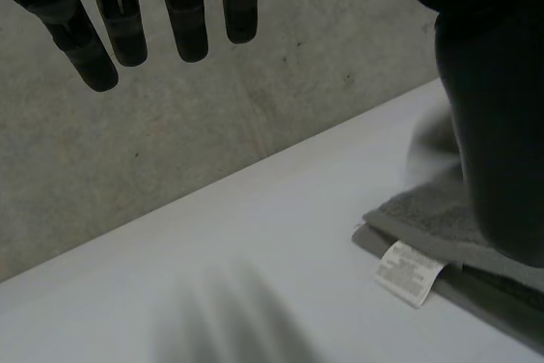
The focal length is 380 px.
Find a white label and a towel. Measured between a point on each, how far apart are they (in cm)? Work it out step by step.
White label: at (407, 274), depth: about 27.3 cm
Towel: at (424, 226), depth: about 29.3 cm
Offset in the image plane: about 3.9 cm
Depth offset = 29.3 - 27.3 = 2.0 cm
Total distance = sqrt(offset in the image plane^2 + depth offset^2) = sqrt(3.9^2 + 2.0^2) = 4.4 cm
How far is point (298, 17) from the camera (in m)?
0.677
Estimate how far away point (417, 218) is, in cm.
30.8
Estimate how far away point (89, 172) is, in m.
0.619
